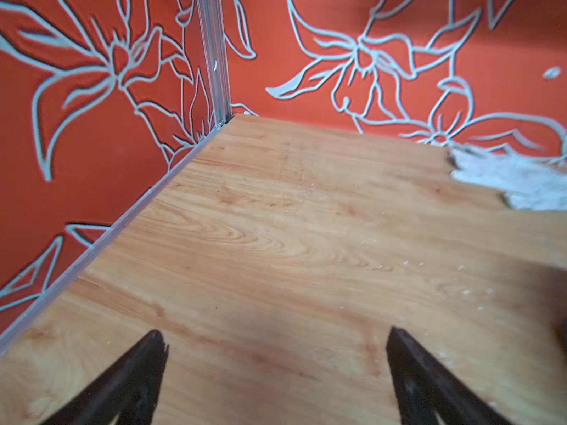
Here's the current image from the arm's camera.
The camera sees the spot at (268, 63) at a depth of 0.490 metres.
Along the camera's viewing axis, the spot at (515, 101) is 0.421 metres out.
Out of the spot at (467, 396) and the spot at (108, 52), the one further from the camera is the spot at (108, 52).
The z-distance from the camera to the spot at (33, 93) is 0.229 metres.
Between the spot at (224, 379) and the spot at (233, 277), the one closer to the camera is the spot at (224, 379).
The vector from the spot at (467, 396) to the spot at (515, 101) has a length of 0.547 metres.
